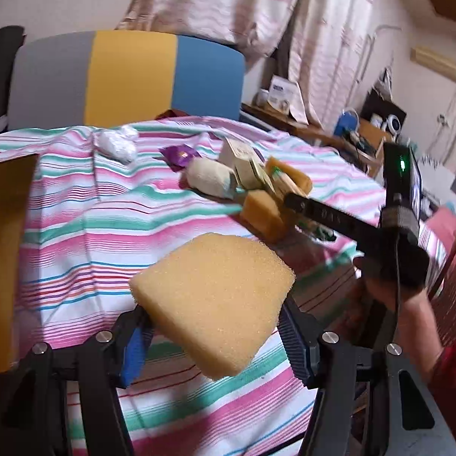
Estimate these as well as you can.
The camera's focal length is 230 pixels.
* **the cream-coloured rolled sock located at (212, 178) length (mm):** 73
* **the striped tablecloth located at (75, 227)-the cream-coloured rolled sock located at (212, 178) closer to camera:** striped tablecloth
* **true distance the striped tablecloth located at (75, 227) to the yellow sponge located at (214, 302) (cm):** 17.9
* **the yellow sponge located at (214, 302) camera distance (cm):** 9.5
